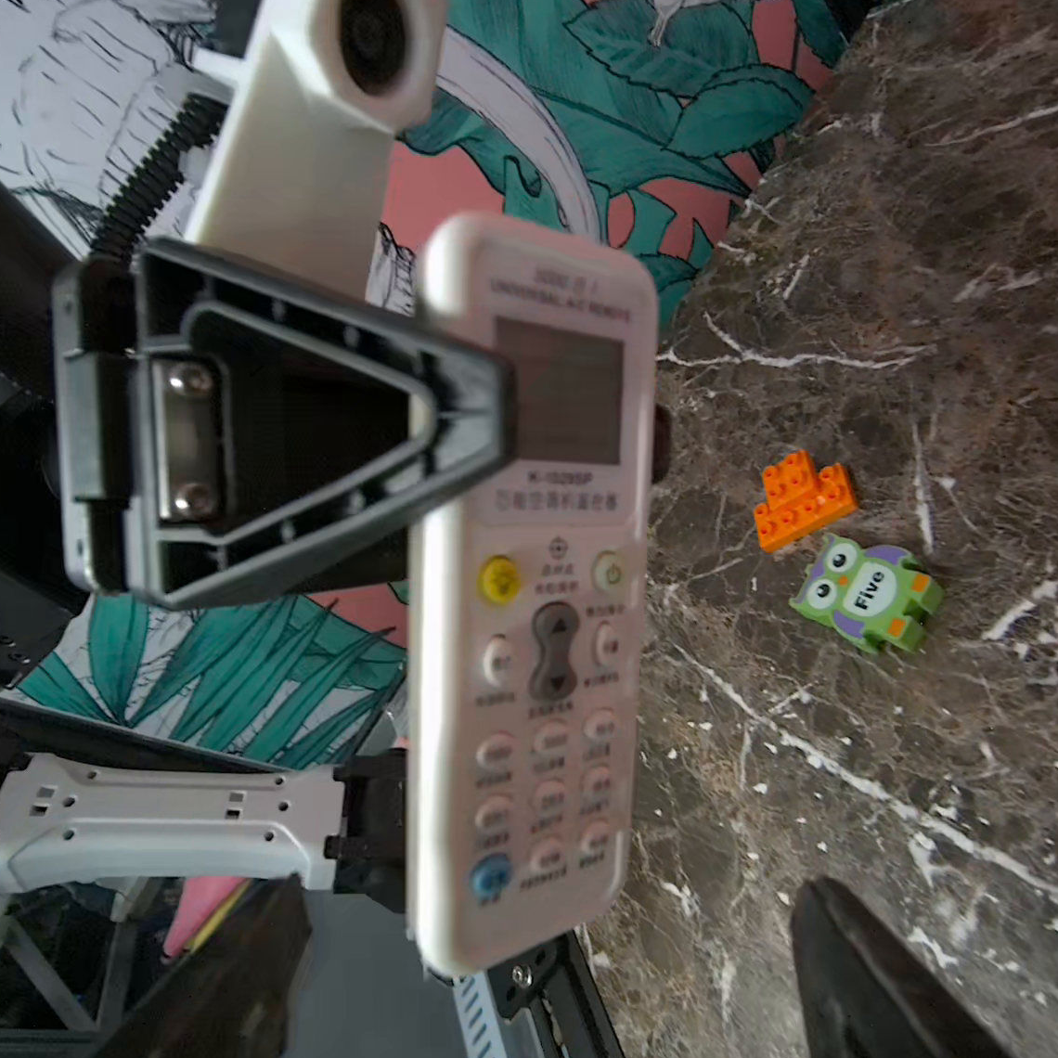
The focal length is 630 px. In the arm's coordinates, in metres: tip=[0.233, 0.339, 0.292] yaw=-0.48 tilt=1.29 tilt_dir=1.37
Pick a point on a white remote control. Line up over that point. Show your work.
White remote control: pixel (528, 557)
Going straight down, the gripper lands at: (1032, 1038)
Gap right in the picture ≈ 0.012 m (measured in the arm's xy plane; from this camera angle, the point appears left of the landing spot)
Gap up in the picture ≈ 0.051 m
Picture right, in the arm's axes = (cos(yaw), sin(yaw)) = (cos(-0.48), sin(-0.48)) = (0.887, -0.462)
Picture up, in the arm's axes = (-sin(yaw), cos(yaw)) = (0.462, 0.887)
Move = gap right · picture right + gap up · picture up = 0.012 · (0.887, -0.462) + 0.051 · (0.462, 0.887) = (0.034, 0.040) m
Goal = tip + move = (0.233, 0.339) + (0.034, 0.040) = (0.267, 0.379) m
Distance to move = √(0.034² + 0.040²) = 0.052 m
Lined up already (within 0.02 m)? 0.052 ≥ 0.02, so no
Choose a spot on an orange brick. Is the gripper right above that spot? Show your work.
Orange brick: pixel (806, 503)
Going straight down, the gripper lands at: (1032, 1038)
Gap right in the picture ≈ -0.003 m
Gap up in the picture ≈ 0.266 m
Picture right, in the arm's axes = (cos(yaw), sin(yaw)) = (cos(-0.48), sin(-0.48)) = (0.887, -0.462)
Picture up, in the arm's axes = (-sin(yaw), cos(yaw)) = (0.462, 0.887)
Move = gap right · picture right + gap up · picture up = -0.003 · (0.887, -0.462) + 0.266 · (0.462, 0.887) = (0.120, 0.237) m
Goal = tip + move = (0.233, 0.339) + (0.120, 0.237) = (0.353, 0.576) m
Distance to move = √(0.120² + 0.237²) = 0.266 m
Lined up (within 0.02 m)? 0.266 ≥ 0.02, so no
